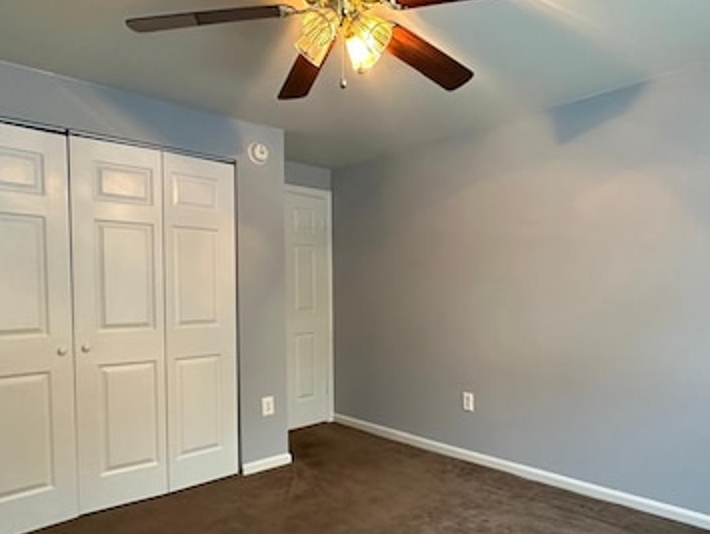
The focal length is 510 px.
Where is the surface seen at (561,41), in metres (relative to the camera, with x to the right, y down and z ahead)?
(0.91, -0.97, 2.22)

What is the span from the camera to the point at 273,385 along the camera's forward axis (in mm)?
3493

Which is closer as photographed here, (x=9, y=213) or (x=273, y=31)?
(x=273, y=31)

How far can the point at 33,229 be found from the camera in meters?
2.75

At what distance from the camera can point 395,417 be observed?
3.98 metres

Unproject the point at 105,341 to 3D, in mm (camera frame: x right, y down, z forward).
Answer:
(-1342, 428, 2919)

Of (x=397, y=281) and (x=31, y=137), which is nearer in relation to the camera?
(x=31, y=137)

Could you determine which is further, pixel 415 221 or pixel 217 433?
pixel 415 221

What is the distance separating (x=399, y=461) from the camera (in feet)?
11.4

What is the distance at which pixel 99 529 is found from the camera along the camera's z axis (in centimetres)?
262

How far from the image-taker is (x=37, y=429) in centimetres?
269

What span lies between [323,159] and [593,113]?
7.08 feet

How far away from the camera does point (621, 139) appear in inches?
106

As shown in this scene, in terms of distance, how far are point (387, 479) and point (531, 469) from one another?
3.05 feet

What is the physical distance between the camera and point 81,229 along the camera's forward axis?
288 cm

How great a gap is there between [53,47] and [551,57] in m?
2.24

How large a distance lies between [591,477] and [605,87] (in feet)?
7.23

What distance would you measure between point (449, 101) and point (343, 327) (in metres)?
2.22

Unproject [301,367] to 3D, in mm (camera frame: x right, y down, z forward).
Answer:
(-441, 898, 4431)

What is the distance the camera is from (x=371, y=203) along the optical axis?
424 centimetres

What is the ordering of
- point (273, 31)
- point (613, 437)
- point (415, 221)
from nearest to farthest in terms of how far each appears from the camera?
point (273, 31)
point (613, 437)
point (415, 221)

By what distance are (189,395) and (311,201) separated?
2032 millimetres

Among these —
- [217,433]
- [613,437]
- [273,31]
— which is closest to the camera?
[273,31]
